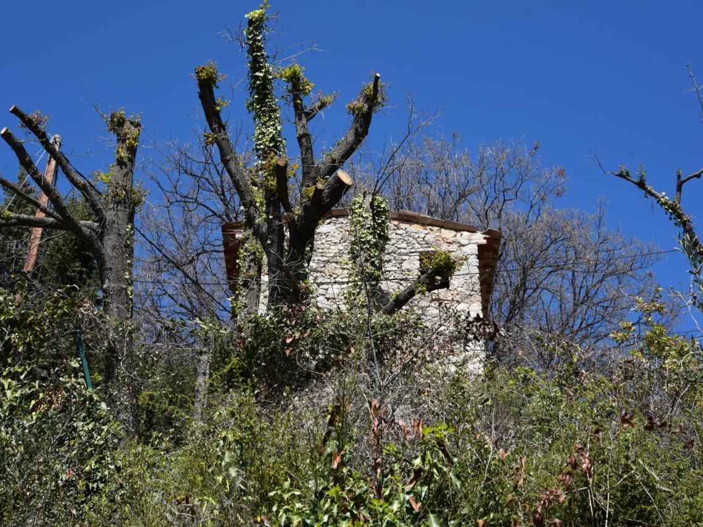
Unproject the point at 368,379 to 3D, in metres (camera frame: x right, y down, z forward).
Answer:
(0.12, 0.86, 5.32)

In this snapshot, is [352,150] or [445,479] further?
[352,150]

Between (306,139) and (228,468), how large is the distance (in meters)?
6.44

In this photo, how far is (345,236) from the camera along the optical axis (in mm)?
13312

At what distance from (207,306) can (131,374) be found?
7.72m

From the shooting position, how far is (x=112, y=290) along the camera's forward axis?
34.6 ft

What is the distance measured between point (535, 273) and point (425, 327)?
38.9ft

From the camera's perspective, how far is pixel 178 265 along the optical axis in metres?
15.7

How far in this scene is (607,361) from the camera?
9517 mm

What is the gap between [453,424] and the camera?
4817 mm

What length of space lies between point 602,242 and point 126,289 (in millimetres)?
15681

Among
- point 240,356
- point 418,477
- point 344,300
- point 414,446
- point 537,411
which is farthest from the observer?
point 344,300

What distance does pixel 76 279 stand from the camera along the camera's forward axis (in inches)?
578

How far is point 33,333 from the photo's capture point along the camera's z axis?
290 inches

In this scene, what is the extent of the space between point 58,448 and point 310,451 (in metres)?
2.69

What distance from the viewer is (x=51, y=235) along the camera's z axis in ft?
51.9

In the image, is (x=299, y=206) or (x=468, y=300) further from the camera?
(x=468, y=300)

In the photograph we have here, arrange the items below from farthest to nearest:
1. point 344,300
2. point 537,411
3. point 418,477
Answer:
point 344,300, point 537,411, point 418,477

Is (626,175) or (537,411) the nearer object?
(537,411)

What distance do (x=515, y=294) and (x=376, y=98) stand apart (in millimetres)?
11746

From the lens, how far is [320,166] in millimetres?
9640

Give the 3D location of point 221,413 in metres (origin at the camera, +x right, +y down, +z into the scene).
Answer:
(-1.11, 1.28, 6.11)

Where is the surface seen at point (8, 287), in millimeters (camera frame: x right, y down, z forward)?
(-7241, 501, 15153)
